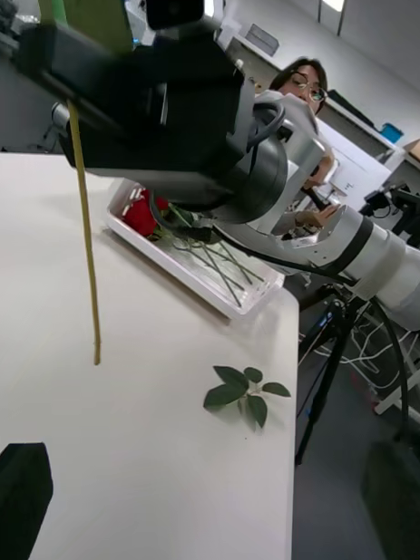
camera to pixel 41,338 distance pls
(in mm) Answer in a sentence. Measured from the camera, pixel 41,338 is 398 millimeters away.
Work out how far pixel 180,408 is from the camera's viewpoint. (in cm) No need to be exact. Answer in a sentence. Pixel 180,408 has a depth from the camera of 44 centimeters.
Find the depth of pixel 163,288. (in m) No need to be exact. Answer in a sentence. The distance from the camera to pixel 163,288 is 0.65 meters.
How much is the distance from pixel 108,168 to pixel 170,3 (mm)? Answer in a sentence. The vector from pixel 108,168 to pixel 170,3 has a length of 106 millimeters.
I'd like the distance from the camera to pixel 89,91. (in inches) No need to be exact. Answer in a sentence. Pixel 89,91 lies at roughly 6 inches from the camera.
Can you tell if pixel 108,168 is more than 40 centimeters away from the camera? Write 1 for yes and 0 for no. 0
